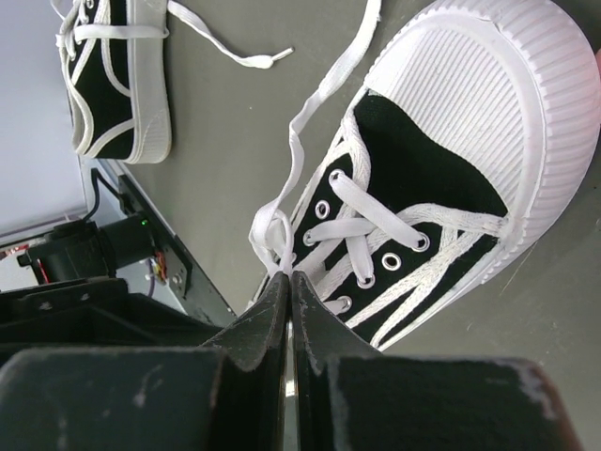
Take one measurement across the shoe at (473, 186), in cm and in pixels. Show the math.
Real span ≈ 9.2 cm
Edge pixels: (357, 95), (539, 237)
Span in pixels = √((539 - 357)² + (237 - 95)²) = 231 px
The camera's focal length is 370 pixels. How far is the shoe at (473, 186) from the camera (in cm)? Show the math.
Distance = focal length · real span / span in pixels = 370 · 9.2 / 231 = 14.7 cm
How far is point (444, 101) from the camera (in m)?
0.131
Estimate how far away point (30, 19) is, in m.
0.523
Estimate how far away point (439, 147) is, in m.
0.139
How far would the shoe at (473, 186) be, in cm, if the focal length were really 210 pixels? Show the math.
Distance = focal length · real span / span in pixels = 210 · 9.2 / 231 = 8.4 cm
